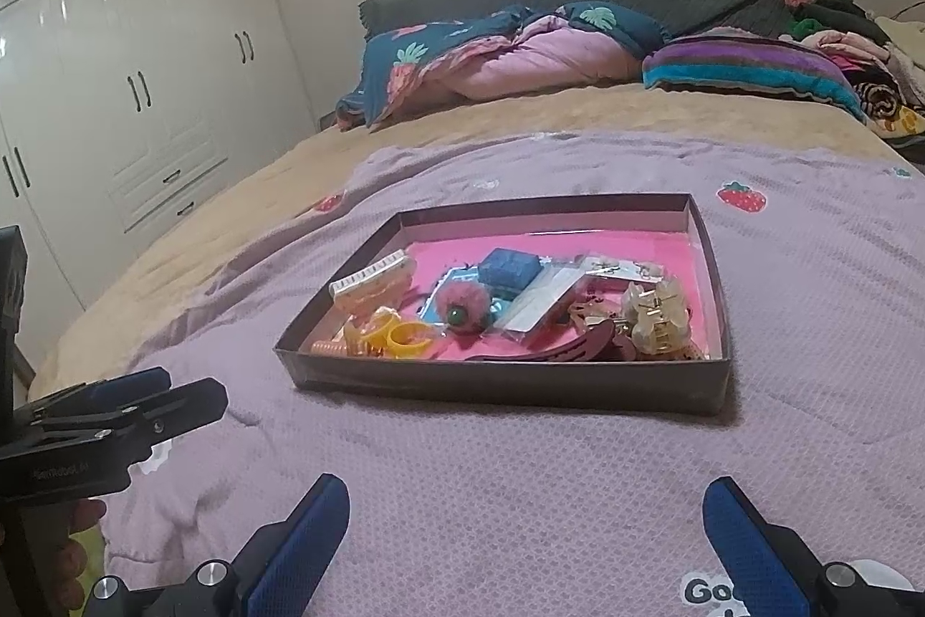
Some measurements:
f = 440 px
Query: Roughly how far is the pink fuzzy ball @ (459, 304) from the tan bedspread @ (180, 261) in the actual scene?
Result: 32.6 inches
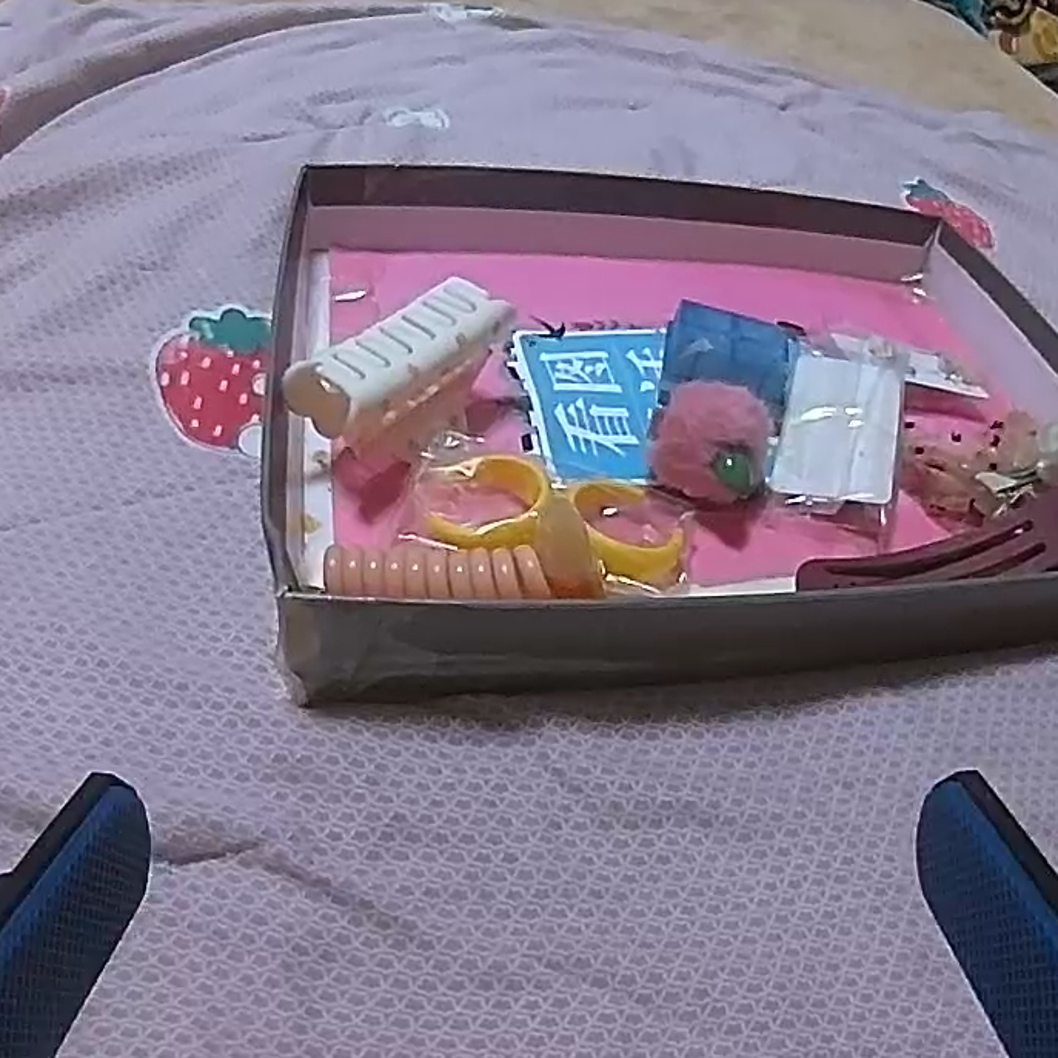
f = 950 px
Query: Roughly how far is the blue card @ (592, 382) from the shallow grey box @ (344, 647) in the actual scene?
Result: 6.1 inches
